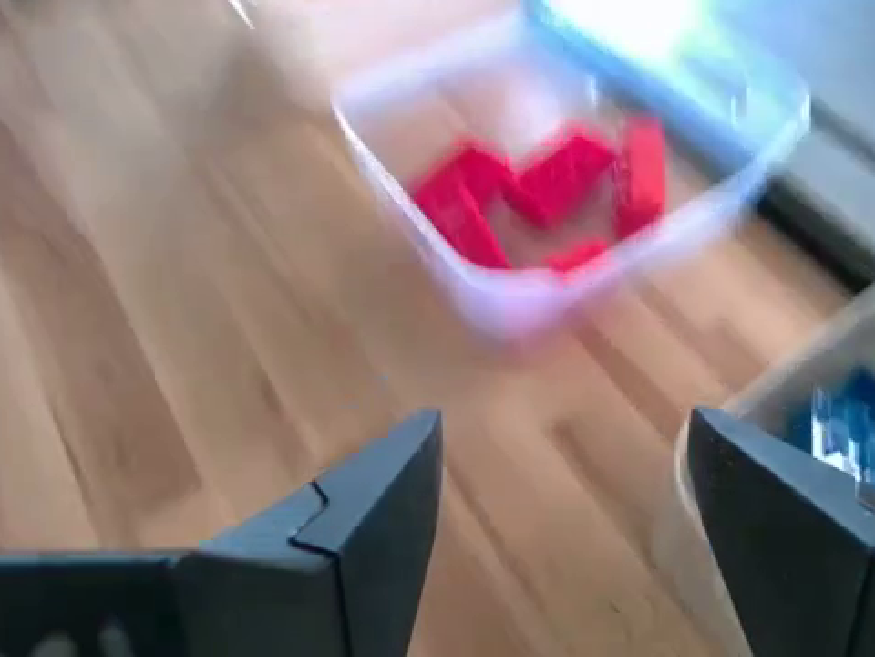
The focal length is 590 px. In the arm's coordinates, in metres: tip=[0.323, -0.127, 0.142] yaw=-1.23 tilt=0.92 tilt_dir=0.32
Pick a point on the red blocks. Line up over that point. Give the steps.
Red blocks: pixel (549, 183)
Spot straight below the gripper: (532, 581)
Error right in the picture ≈ 0.011 m
Error up in the picture ≈ 0.200 m
Picture right, in the arm's axes = (cos(yaw), sin(yaw)) = (cos(-1.23), sin(-1.23)) = (0.334, -0.942)
Picture up, in the arm's axes = (-sin(yaw), cos(yaw)) = (0.942, 0.334)
Move = error right × picture right + error up × picture up = 0.011 × (0.334, -0.942) + 0.200 × (0.942, 0.334) = (0.192, 0.056) m
Goal = tip + move = (0.323, -0.127) + (0.192, 0.056) = (0.515, -0.071) m
Length of the move = √(0.192² + 0.056²) = 0.200 m
Lined up to begin with (within 0.02 m)? 0.200 ≥ 0.02, so no
